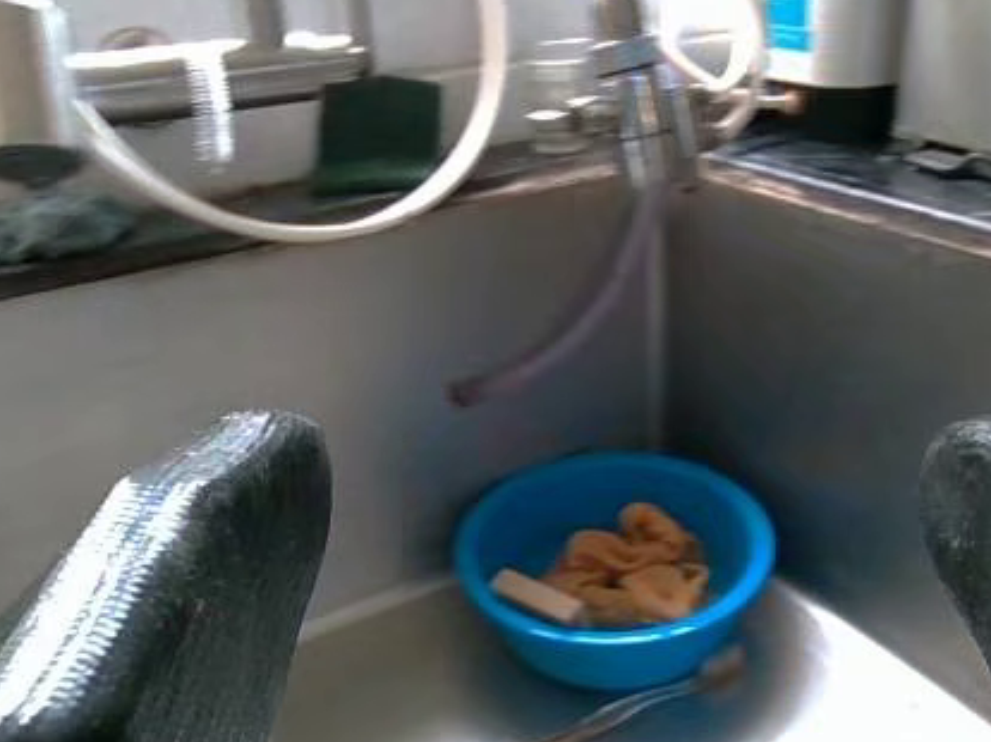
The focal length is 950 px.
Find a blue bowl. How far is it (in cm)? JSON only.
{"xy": [520, 525], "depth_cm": 54.8}
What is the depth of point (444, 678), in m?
0.501
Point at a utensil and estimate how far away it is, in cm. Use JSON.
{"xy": [724, 668], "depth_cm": 48.1}
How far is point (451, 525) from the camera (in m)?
0.557
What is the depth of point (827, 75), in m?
0.504
